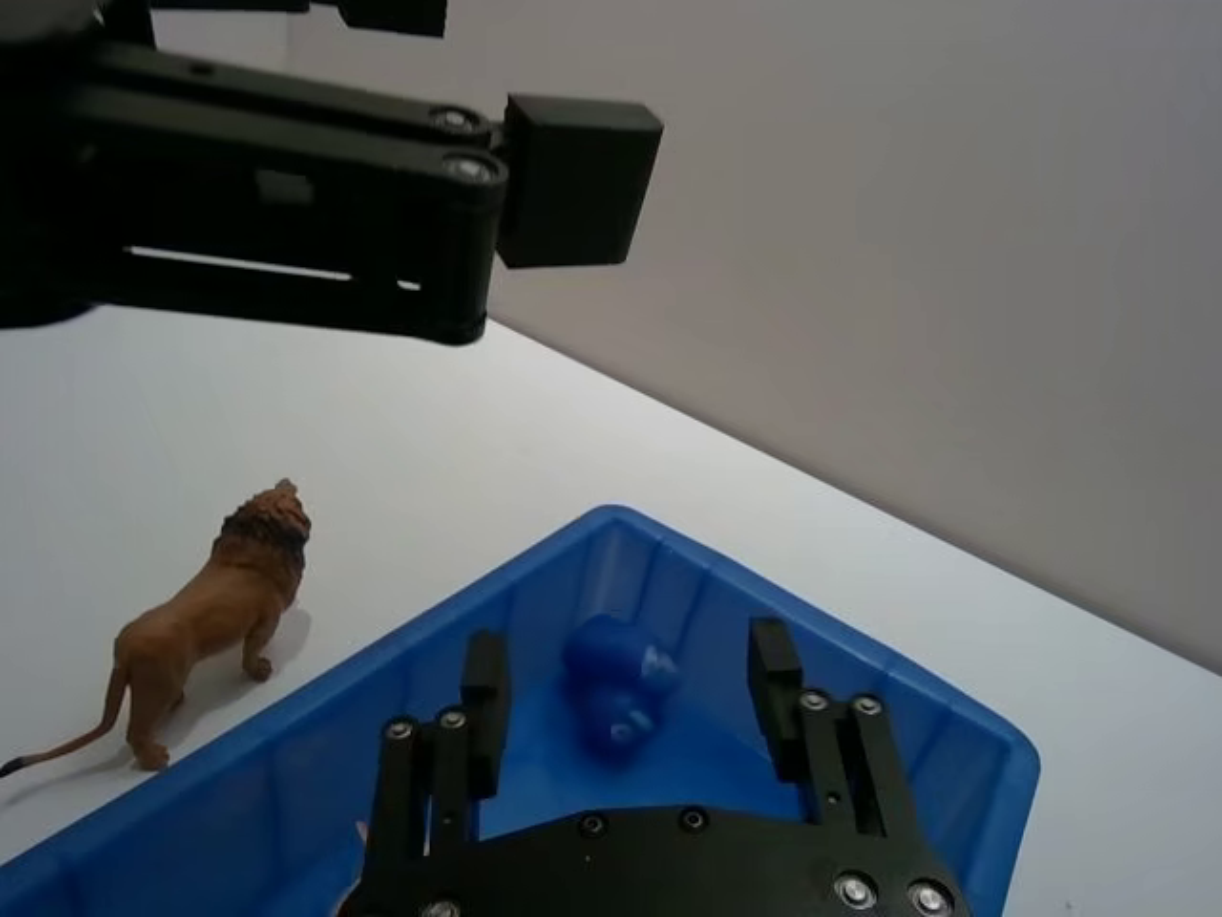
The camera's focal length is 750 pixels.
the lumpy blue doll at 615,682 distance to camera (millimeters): 286
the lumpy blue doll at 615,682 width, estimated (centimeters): 4.2
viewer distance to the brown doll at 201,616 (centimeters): 25.6
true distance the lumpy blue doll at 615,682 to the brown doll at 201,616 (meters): 0.149
